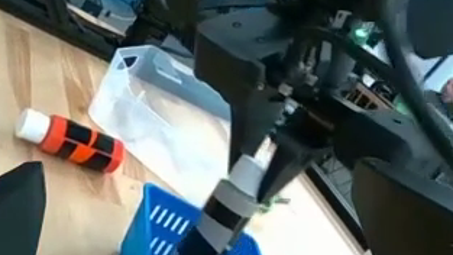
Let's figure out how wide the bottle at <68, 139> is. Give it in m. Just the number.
0.032
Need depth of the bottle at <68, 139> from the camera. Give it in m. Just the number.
0.417
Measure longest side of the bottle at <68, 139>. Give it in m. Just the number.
0.100
